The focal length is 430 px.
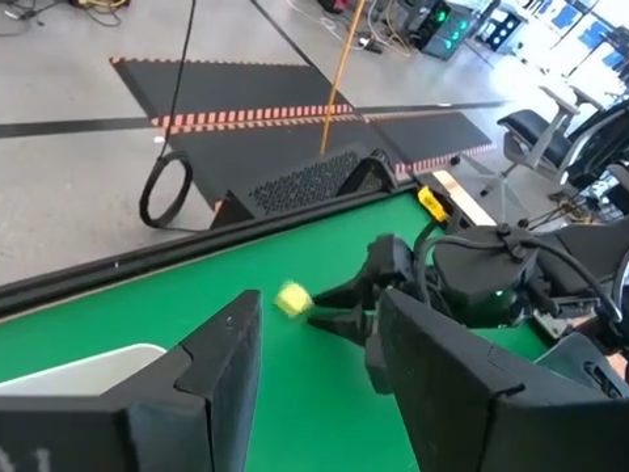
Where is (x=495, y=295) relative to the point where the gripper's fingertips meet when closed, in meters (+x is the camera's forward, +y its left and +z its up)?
(0.234, -0.140, -0.027)

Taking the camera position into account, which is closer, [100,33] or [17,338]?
[17,338]

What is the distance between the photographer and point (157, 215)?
1.48 meters

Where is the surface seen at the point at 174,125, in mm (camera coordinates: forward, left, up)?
(1879, 635, 502)

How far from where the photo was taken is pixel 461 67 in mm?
4707

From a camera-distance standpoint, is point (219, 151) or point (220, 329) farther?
point (219, 151)

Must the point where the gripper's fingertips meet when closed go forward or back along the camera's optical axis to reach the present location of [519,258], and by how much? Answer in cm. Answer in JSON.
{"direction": "forward", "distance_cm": 23.6}

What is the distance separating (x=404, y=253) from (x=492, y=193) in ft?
9.07

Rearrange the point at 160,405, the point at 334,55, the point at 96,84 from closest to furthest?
the point at 160,405
the point at 96,84
the point at 334,55

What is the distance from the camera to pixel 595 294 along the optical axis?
375 millimetres

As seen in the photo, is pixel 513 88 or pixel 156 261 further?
pixel 513 88

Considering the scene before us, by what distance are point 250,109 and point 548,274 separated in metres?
2.06

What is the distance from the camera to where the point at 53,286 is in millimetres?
351

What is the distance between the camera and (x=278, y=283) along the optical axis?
498 millimetres

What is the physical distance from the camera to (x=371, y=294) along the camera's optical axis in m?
0.47

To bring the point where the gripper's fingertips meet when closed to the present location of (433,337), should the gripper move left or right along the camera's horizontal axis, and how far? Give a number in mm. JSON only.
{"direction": "right", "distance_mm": 20}

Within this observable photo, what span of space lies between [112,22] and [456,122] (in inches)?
104.19

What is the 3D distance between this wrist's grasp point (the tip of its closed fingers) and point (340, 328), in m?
0.36

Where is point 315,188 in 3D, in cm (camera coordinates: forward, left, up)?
(112.3, 0.1, 12.5)

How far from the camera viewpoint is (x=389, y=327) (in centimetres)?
9.8

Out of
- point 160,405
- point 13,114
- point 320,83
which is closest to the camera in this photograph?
point 160,405

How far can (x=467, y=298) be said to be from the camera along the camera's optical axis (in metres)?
0.35

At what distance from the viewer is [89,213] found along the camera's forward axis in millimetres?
1391

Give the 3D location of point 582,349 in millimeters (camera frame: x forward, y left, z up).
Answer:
(597, -361, -154)

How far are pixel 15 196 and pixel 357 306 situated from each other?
1.32 m

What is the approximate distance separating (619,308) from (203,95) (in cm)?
209.9

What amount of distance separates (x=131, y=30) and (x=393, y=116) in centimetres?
180.0
